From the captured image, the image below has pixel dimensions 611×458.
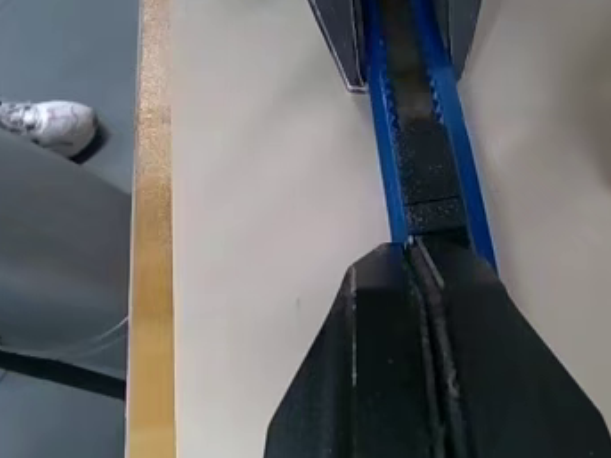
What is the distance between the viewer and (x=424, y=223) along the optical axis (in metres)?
0.106

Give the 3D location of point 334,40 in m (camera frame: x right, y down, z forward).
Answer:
(0.005, -0.034, 0.126)

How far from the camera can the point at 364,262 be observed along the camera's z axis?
8.7 centimetres

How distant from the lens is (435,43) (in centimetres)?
12.5

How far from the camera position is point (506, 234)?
120 mm

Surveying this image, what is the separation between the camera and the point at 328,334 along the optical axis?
0.244ft

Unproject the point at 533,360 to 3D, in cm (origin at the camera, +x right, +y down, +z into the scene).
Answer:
(2.2, 1.3, 6.7)

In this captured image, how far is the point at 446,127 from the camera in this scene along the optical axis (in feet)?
0.376

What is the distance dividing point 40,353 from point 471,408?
0.366m

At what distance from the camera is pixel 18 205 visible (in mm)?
331

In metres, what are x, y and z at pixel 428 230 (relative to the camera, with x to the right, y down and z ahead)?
(0.019, 0.000, 0.106)

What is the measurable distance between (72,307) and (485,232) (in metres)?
0.301

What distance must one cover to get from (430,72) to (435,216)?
30mm

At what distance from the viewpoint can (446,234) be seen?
105mm

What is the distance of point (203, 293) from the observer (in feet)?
0.400

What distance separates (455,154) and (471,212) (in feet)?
0.038
